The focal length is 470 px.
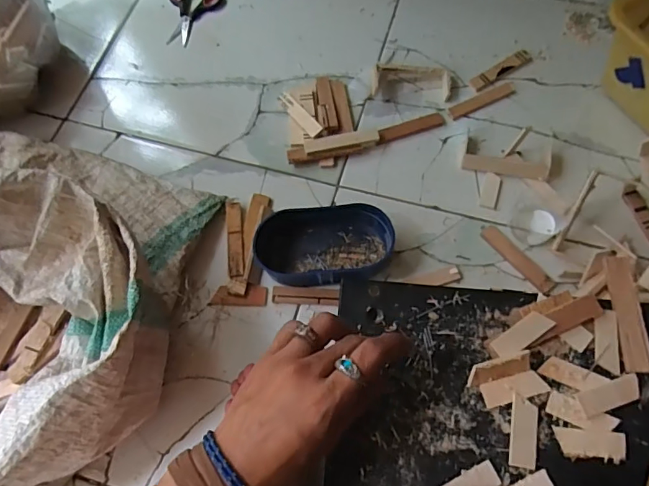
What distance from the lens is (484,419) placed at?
368 mm

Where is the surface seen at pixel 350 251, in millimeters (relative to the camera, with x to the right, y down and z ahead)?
(31, 10, 560)

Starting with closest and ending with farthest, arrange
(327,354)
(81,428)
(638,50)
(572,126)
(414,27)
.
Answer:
(327,354), (81,428), (638,50), (572,126), (414,27)

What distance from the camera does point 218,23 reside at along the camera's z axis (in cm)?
70.6

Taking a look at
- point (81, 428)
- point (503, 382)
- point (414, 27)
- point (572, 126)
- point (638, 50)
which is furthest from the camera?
point (414, 27)

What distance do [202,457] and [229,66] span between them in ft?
1.795

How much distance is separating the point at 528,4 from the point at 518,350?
554mm

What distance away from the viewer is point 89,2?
72.0cm

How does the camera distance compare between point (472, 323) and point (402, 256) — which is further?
point (402, 256)

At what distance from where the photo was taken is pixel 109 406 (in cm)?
42.3

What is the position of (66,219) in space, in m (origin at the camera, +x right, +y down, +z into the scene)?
(-0.252, -0.023, 0.458)

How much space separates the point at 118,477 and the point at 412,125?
0.537 meters

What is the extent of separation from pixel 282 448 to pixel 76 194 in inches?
12.61

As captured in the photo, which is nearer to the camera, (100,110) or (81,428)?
(81,428)

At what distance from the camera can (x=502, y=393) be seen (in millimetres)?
370

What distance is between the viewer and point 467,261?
556 millimetres

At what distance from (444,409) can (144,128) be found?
1.722 ft

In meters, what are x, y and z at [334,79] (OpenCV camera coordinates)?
(0.014, -0.230, 0.660)

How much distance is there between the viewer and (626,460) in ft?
1.157

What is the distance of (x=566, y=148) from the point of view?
604 millimetres

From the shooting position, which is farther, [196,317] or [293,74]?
[293,74]

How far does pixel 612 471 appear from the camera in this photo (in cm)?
35.2

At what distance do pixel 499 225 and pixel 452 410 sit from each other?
27.3 centimetres
